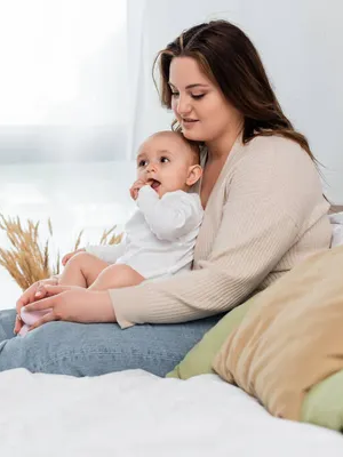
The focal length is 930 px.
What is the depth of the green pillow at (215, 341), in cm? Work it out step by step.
Endpoints: (257, 295), (179, 379)
Actual size ≈ 22.2 cm
Size in the image = √((257 - 179)² + (379 - 295)²) = 115 px
Distance from the camera = focal length × actual size / size in the image = 930 × 22.2 / 115 = 179.5 cm
